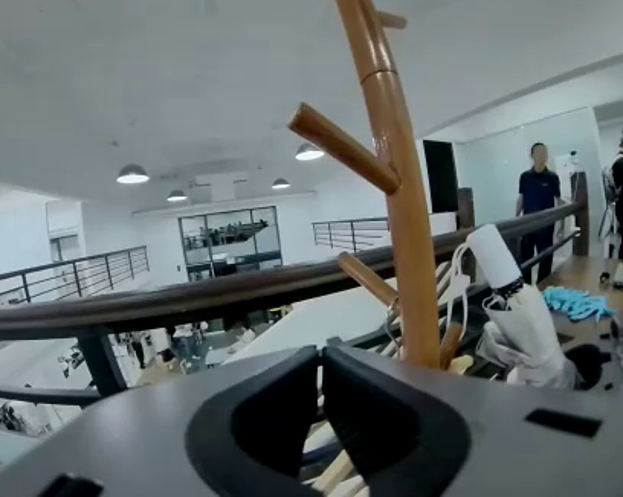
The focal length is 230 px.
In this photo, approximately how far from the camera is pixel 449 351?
0.742ft

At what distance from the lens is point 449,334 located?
23.9 centimetres

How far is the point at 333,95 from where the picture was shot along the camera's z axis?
3.643 metres

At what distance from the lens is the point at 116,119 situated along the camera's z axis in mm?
2882

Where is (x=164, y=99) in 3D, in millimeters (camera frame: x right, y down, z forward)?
(-2385, -2359, 2921)

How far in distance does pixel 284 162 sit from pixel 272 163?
34.3 centimetres

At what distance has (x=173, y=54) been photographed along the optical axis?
7.041 feet

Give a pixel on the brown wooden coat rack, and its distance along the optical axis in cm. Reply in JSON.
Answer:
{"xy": [387, 150], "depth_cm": 16.0}

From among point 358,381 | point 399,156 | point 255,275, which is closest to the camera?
point 358,381

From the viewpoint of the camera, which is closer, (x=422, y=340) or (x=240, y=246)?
(x=422, y=340)

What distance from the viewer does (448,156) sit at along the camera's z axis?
3.885 metres

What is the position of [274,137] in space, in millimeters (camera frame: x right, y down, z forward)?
(-866, -2534, 4907)

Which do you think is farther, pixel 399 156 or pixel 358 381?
pixel 399 156

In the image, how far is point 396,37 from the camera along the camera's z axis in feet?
8.499

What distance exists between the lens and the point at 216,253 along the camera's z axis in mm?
6612

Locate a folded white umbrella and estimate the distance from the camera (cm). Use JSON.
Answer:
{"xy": [524, 325], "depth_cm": 15.7}

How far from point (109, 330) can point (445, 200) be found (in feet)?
15.138

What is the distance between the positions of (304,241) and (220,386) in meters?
7.322

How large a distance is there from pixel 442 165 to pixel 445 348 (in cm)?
458.8

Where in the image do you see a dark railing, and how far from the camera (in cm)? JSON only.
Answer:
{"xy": [135, 308], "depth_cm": 38.9}
